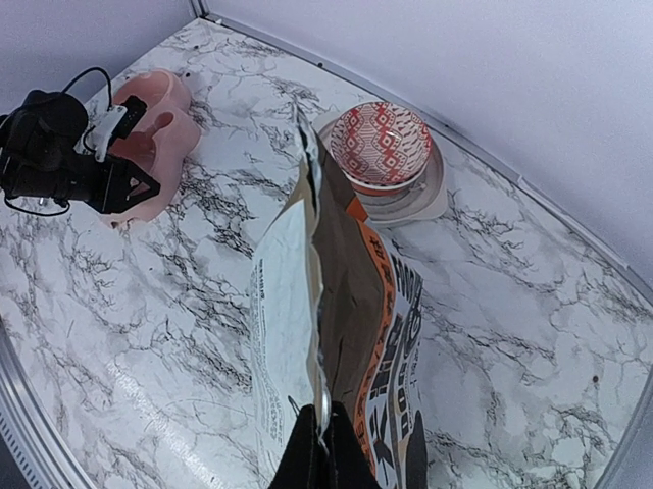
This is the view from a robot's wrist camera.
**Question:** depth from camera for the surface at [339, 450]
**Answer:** 6.8 centimeters

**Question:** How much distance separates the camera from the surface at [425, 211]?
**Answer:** 42.2 centimeters

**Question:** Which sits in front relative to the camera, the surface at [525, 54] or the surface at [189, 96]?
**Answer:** the surface at [525, 54]

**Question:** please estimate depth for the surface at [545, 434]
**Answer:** 32.0 centimeters

